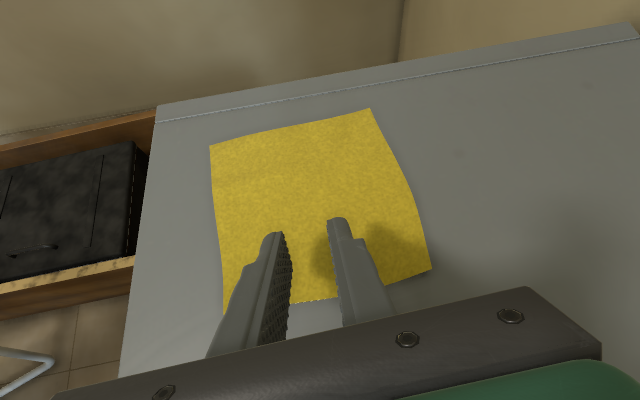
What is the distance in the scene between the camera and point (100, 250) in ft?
2.798

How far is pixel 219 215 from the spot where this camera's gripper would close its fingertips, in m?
0.090

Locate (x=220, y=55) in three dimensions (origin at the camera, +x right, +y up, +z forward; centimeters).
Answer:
(-33.0, 47.9, 106.5)

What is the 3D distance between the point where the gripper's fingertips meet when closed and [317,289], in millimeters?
41

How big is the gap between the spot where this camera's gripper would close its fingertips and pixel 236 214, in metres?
0.080

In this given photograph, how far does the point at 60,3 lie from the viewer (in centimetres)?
86.7

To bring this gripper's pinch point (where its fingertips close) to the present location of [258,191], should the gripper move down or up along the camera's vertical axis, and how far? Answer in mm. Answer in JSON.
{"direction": "up", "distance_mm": 32}

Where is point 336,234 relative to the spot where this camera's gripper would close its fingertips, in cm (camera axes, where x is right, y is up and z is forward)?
(1.4, 0.9, -2.9)

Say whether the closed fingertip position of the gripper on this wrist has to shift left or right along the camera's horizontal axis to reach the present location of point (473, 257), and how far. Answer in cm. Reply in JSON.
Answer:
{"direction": "right", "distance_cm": 10.5}

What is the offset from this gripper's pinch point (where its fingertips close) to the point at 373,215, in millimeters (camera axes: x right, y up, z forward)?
(44, 14, 41)

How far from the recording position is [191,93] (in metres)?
1.198

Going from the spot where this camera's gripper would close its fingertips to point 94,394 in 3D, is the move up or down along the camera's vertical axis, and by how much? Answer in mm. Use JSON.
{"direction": "down", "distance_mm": 17}

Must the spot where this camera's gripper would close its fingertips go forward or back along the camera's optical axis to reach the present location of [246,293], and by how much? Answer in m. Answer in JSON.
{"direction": "back", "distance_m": 0.065}

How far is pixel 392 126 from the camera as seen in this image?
0.841ft

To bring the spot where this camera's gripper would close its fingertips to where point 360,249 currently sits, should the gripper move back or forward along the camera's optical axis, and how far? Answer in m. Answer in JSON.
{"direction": "back", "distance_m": 0.051}

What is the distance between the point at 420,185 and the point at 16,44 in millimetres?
1297

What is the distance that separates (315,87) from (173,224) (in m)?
0.164

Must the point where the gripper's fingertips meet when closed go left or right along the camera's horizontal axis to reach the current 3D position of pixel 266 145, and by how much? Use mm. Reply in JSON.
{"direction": "left", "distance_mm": 38}

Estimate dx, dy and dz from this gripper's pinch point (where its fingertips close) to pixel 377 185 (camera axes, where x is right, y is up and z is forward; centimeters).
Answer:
(4.8, 3.6, 5.1)

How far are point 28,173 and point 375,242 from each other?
1.231m
